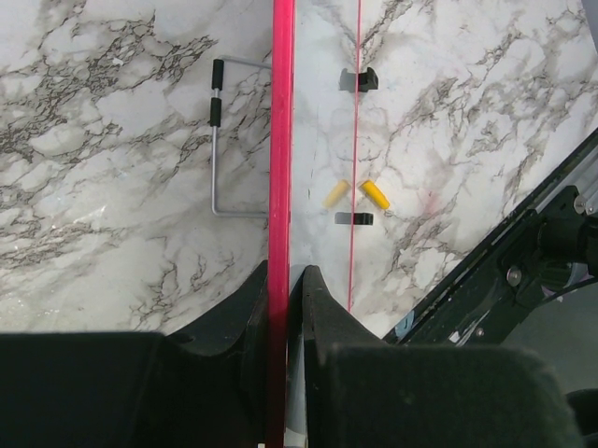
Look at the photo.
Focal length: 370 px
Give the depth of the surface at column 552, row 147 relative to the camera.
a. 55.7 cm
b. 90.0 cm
a
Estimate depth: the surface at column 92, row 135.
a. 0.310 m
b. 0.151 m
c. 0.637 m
a
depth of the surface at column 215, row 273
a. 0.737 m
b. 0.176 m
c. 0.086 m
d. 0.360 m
d
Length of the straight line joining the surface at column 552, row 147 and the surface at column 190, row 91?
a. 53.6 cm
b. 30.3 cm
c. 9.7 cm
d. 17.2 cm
a
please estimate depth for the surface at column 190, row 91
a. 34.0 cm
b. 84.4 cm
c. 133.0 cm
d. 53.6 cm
a
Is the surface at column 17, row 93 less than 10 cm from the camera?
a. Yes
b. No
b
